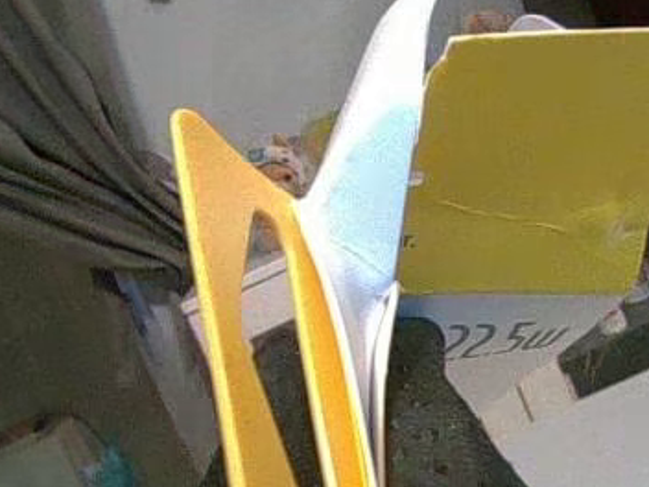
In this image, the depth of the spot at pixel [118, 273] is roughly 129 centimetres.
In this image, the depth of the spot at pixel [439, 345] is roughly 10 centimetres.
In this image, the depth of the spot at pixel [128, 272] is roughly 125 centimetres.
In this image, the depth of the spot at pixel [183, 360] is roughly 131 centimetres.
In this image, the depth of the spot at pixel [428, 312] is roughly 12 centimetres.
